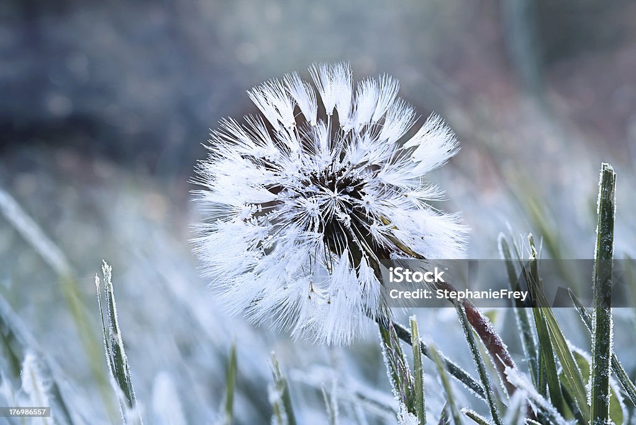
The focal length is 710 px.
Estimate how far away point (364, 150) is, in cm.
10.5
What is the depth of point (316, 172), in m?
0.10
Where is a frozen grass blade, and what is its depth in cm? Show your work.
Position in the image: (545, 342)
Edge pixels: (529, 235), (558, 410)
Span in the image = sqrt((558 - 529)^2 + (410 - 235)^2) = 177 px
Physical span ≈ 2.6 cm
Distance = focal length * physical span / span in the image = 710 * 2.6 / 177 = 10.4 cm
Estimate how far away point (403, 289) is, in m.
0.10
